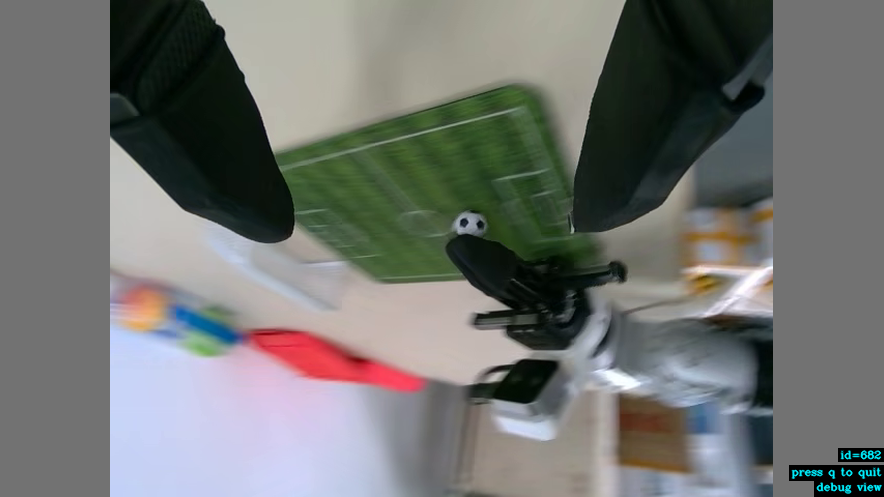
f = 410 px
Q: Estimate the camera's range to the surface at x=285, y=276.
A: 13.7 inches
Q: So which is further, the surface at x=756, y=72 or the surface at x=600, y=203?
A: the surface at x=600, y=203
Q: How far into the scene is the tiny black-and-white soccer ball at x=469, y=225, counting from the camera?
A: 10.7 inches
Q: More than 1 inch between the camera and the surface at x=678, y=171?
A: yes
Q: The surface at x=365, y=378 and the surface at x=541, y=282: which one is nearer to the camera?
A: the surface at x=541, y=282
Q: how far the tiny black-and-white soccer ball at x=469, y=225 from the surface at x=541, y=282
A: 2.6 inches
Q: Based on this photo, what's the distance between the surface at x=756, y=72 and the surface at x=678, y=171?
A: 0.8 inches
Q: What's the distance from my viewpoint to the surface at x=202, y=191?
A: 2.7 inches
